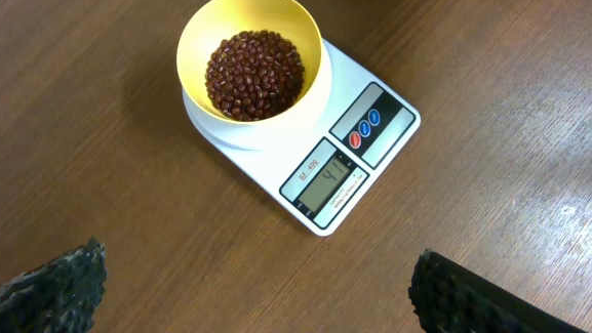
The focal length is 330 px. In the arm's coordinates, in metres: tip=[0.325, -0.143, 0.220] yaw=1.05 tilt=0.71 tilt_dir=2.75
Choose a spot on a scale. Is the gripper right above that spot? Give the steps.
Scale: at (317, 170)
Going straight down, the gripper lands at: (289, 243)
Gap right in the picture: about 0.028 m
Gap up in the picture: about 0.067 m
Picture right, in the arm's axes = (cos(yaw), sin(yaw)) = (cos(1.05), sin(1.05)) = (0.498, 0.867)
Picture up, in the arm's axes = (-sin(yaw), cos(yaw)) = (-0.867, 0.498)
Move = gap right * picture right + gap up * picture up = 0.028 * (0.498, 0.867) + 0.067 * (-0.867, 0.498) = (-0.044, 0.058) m
New position = tip + move = (0.325, -0.143) + (-0.044, 0.058) = (0.281, -0.085) m
Distance to move = sqrt((-0.044)^2 + 0.058^2) = 0.073 m
Lined up (within 0.02 m)? 0.073 >= 0.02, so no
